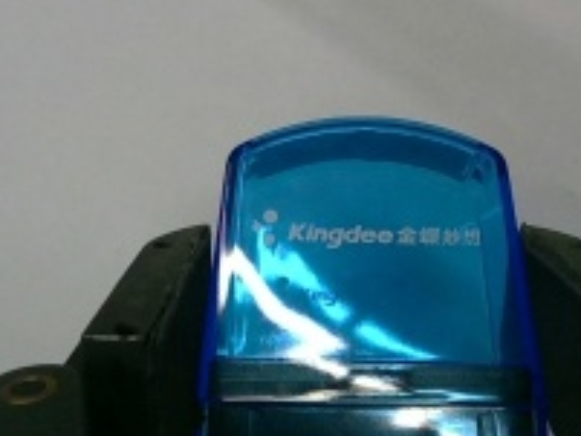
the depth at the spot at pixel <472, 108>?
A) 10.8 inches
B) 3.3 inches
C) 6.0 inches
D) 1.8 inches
C

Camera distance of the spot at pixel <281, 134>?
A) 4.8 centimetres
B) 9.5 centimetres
B

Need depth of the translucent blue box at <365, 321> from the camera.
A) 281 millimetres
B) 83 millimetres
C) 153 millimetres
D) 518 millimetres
B

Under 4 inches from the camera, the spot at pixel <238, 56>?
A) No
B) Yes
A

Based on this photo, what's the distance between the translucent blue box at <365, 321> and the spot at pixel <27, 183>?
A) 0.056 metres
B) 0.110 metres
B

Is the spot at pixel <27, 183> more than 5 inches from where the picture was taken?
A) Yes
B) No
A

